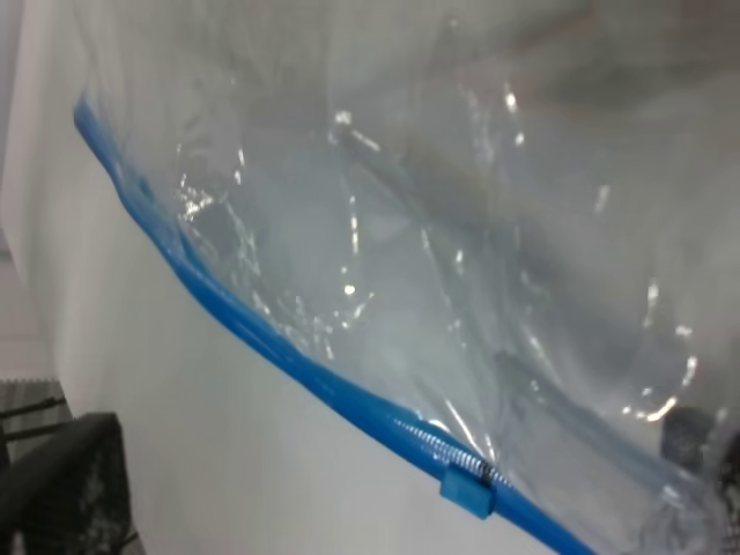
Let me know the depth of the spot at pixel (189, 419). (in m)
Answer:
0.340 m
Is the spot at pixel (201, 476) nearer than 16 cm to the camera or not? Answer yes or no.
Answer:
no
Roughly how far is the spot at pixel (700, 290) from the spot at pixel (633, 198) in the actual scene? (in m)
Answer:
0.024 m
